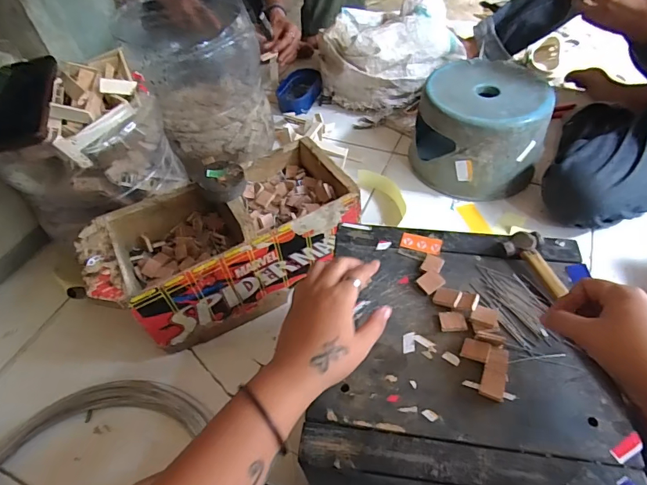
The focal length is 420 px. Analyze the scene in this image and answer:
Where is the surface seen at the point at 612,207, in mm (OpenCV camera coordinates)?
(474, -57, 687)

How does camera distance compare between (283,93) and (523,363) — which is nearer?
(523,363)

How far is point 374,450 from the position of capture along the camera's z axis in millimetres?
357

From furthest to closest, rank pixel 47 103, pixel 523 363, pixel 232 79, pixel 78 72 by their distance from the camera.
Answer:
pixel 232 79 > pixel 78 72 > pixel 47 103 > pixel 523 363

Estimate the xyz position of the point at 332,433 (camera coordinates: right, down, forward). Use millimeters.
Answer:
(8, 167, 366)

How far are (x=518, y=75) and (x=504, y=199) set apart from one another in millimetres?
233

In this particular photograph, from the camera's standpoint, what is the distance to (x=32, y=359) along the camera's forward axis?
25.56 inches

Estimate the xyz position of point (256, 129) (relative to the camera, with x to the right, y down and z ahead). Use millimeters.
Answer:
(-130, -219, 809)

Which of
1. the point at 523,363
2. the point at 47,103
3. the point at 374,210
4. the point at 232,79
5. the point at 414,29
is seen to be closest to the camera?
the point at 523,363

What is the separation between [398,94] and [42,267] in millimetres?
808

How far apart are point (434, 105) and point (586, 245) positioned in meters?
0.365

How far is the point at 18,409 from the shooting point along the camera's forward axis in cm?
59.8

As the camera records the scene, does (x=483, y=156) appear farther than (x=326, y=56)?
No

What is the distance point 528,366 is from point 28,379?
0.684 m

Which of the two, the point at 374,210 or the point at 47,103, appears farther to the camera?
the point at 374,210

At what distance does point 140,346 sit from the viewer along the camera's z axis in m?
0.646

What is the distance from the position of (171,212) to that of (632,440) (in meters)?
0.621

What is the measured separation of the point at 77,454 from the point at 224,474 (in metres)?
0.408

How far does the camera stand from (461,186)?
2.633 feet

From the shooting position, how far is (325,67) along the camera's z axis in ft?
3.446

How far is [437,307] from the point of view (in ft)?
1.445

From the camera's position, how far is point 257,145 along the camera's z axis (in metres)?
0.824

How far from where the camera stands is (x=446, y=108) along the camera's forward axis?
0.739m
